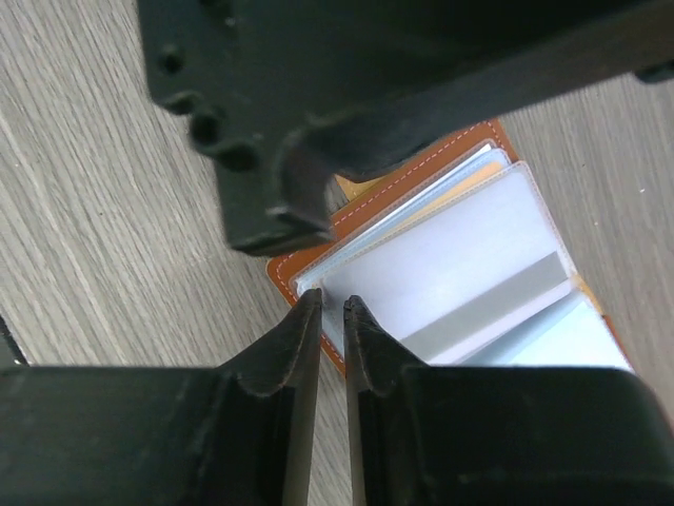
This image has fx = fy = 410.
I'd like the distance from the camera to pixel (477, 316). Round it. Don't use digits. sixteen centimetres
Is it pixel (273, 332) or pixel (47, 289) that's closer to the camera? pixel (273, 332)
Give me the depth of pixel (237, 201). Round it. Don't use digits. four centimetres
I need the actual distance from pixel (223, 334) to pixel (539, 273), not the on-screen one. Round it. Don't use digits. twelve centimetres
